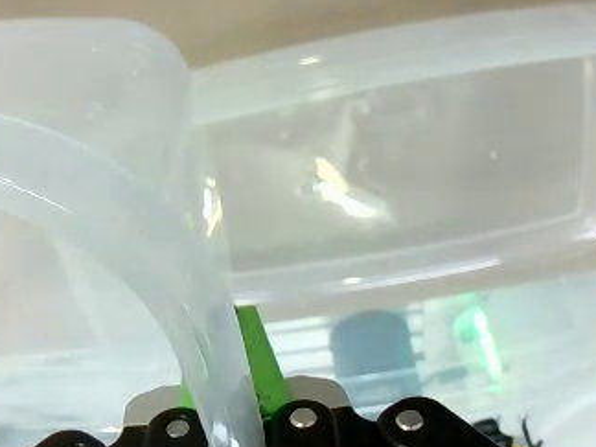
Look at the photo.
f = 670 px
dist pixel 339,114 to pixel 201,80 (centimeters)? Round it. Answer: About 8 cm apart.
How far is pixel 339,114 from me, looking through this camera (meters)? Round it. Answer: 0.36 m, roughly.
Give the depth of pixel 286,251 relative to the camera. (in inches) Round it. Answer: The camera is 16 in from pixel 286,251.
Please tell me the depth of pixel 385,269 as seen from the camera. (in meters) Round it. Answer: I'd say 0.42 m.
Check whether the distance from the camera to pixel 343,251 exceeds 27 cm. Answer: Yes
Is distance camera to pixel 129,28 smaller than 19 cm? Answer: No
